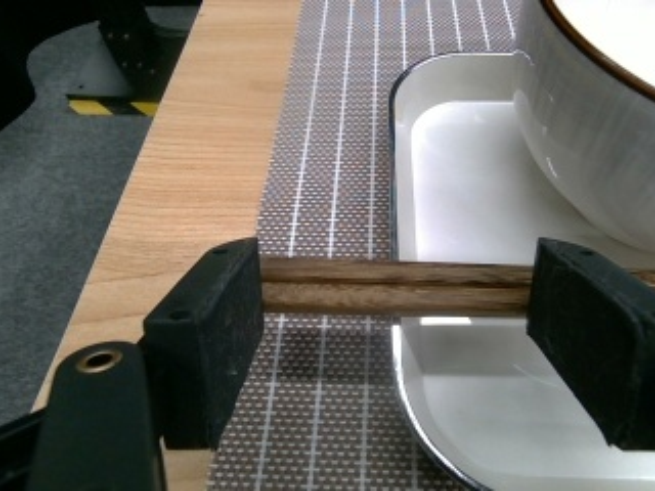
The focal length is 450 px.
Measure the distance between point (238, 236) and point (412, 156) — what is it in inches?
2.67

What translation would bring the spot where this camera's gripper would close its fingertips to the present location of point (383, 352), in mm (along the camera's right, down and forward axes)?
(0, 23, 12)

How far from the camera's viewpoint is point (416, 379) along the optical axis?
0.11 m

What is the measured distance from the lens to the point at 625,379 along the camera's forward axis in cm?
6.5

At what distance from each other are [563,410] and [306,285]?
0.07m

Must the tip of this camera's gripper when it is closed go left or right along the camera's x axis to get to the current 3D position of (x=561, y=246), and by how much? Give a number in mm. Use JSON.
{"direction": "right", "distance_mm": 32}

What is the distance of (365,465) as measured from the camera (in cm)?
11.0

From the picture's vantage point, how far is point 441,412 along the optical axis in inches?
4.42

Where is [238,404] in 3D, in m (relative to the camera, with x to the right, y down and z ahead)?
(-0.024, 0.042, 0.120)

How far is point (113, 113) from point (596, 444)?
1.21 metres

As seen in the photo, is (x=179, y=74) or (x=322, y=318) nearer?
(x=322, y=318)

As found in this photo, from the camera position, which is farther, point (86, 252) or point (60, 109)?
point (60, 109)

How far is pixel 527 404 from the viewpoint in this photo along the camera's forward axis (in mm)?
112

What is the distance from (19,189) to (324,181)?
106.3cm

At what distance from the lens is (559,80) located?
0.09 m

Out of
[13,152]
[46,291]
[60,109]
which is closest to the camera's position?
[46,291]

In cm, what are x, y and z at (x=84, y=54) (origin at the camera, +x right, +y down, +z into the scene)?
(-65.4, -51.7, 123.1)

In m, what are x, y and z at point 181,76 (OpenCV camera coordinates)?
(-0.063, -0.073, 0.196)

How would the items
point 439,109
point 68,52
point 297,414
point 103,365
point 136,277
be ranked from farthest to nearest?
point 68,52
point 439,109
point 136,277
point 297,414
point 103,365

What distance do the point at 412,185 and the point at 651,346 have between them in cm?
9.9

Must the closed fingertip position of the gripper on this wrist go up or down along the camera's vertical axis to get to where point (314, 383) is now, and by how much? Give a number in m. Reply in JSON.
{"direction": "down", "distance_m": 0.030}

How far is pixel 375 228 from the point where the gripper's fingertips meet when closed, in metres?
0.04

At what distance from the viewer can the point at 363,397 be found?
0.389ft

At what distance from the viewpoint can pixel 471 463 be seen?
0.10 meters

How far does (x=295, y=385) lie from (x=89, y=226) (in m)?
0.93

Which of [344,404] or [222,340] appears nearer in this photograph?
[222,340]

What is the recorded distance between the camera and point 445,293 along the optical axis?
0.10 metres
